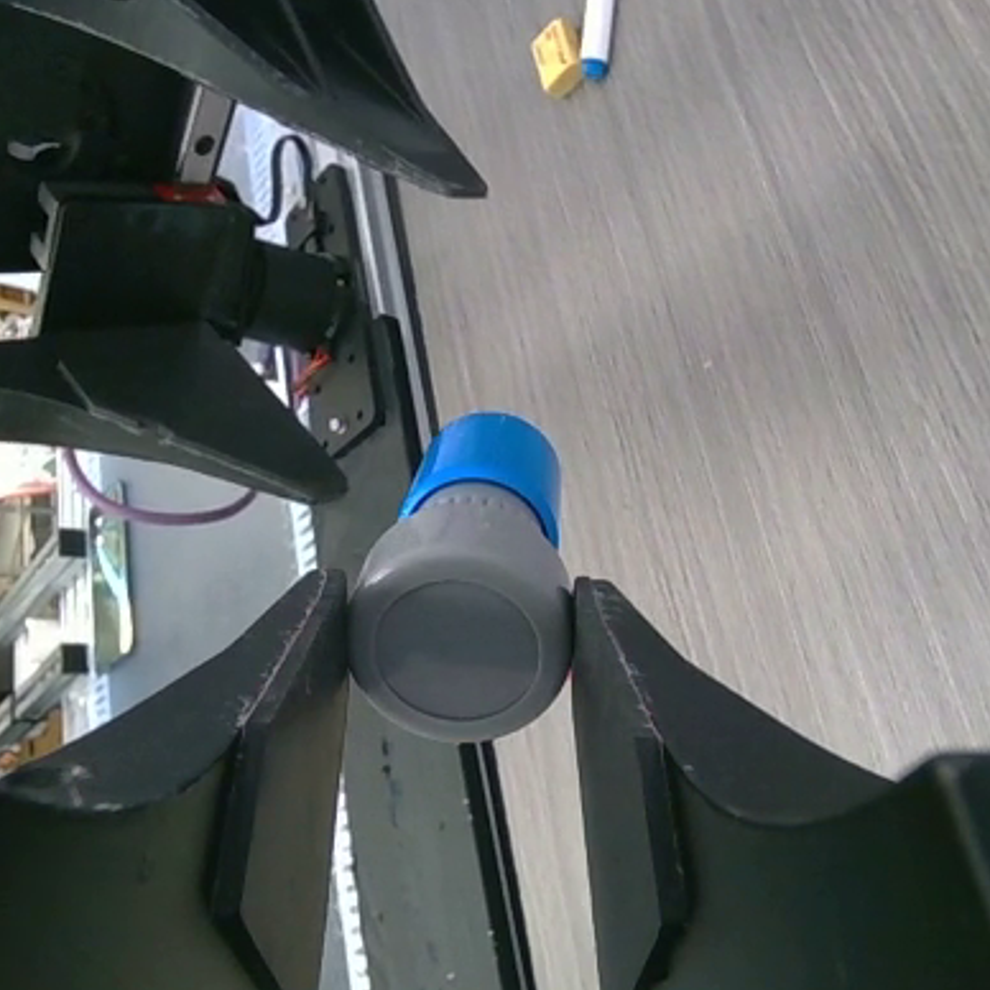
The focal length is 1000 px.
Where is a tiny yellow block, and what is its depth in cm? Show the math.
Position in the image: (557, 49)
Endpoints: (553, 22), (561, 95)
Span in pixels = √((561 − 553)² + (95 − 22)²) = 73 px
Physical span ≈ 3.8 cm
Depth = focal length × physical span ÷ span in pixels = 1000 × 3.8 ÷ 73 = 52.1 cm
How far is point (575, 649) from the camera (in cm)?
14.2
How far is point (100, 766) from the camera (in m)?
0.075
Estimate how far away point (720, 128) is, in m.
0.426
